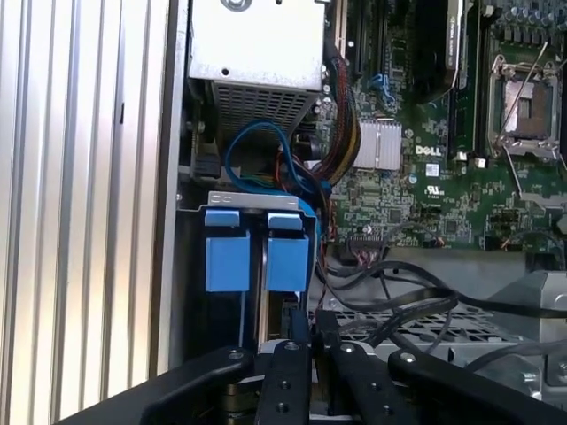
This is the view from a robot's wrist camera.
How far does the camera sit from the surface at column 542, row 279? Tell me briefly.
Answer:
Approximately 0.259 m.
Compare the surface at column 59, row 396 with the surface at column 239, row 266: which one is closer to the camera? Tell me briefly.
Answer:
Closer: the surface at column 239, row 266
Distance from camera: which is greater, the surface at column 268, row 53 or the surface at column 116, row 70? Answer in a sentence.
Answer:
I'd go with the surface at column 116, row 70.
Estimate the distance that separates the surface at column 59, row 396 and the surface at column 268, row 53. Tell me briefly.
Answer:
approx 0.337 m
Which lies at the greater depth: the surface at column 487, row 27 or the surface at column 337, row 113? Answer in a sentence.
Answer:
The surface at column 487, row 27 is deeper.
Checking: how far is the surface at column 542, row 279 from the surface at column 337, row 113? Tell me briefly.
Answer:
Roughly 0.197 m in a straight line.
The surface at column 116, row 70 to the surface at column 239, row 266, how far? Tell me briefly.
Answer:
Around 0.247 m.
